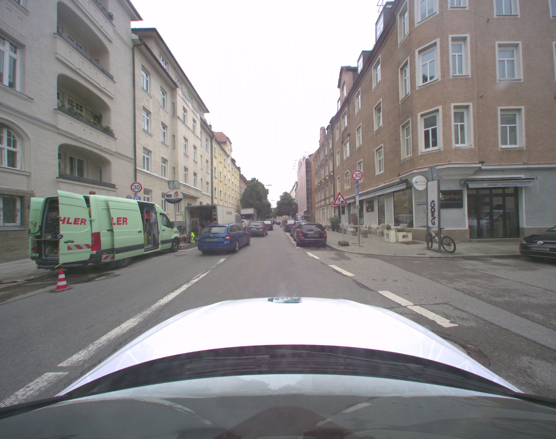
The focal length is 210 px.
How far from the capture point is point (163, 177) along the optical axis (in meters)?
21.5

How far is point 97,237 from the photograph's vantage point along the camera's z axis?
6625 millimetres

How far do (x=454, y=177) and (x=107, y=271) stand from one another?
50.4 feet

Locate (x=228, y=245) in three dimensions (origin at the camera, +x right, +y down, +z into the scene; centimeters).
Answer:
(-235, 119, 923)

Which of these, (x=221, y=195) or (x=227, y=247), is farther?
(x=221, y=195)

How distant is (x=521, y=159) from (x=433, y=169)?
6354mm

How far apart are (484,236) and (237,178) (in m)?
55.6

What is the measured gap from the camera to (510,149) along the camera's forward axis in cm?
1063

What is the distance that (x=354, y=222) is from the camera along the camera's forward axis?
69.3 ft

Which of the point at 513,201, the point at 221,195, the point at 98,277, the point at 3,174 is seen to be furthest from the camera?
the point at 221,195

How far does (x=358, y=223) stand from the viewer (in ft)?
67.8

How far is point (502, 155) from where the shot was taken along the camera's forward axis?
10609 mm

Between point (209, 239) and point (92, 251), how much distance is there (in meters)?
3.82

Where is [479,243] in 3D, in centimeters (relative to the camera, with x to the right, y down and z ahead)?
(950, 121, 1002)

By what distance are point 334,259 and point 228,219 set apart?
1370cm

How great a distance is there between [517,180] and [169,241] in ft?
58.0

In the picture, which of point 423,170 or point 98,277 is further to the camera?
point 423,170

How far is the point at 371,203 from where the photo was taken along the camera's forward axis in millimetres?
17478

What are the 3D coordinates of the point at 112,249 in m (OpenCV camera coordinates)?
(-5.74, 1.06, 7.06)

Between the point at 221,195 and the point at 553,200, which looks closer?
the point at 553,200

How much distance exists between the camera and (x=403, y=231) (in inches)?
459

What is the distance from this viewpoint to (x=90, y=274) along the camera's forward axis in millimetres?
6535

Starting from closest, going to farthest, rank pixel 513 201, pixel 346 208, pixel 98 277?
pixel 98 277
pixel 513 201
pixel 346 208
